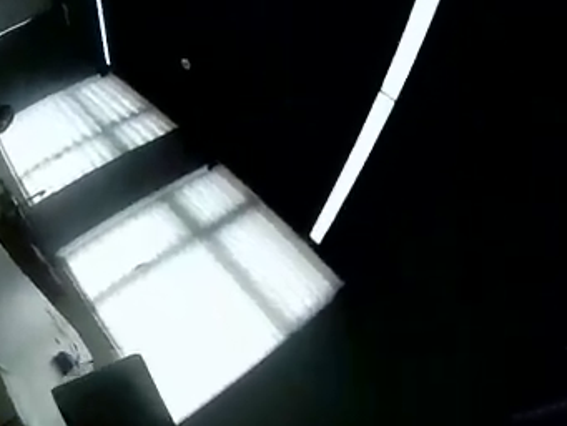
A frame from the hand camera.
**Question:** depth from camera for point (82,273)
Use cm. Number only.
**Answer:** 261.8

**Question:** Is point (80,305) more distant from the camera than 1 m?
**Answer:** yep

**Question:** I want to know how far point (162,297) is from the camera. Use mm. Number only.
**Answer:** 2639

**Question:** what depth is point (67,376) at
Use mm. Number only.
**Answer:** 789

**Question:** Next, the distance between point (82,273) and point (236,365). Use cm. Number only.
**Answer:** 153.1

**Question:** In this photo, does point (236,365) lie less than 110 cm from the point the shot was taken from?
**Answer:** nope

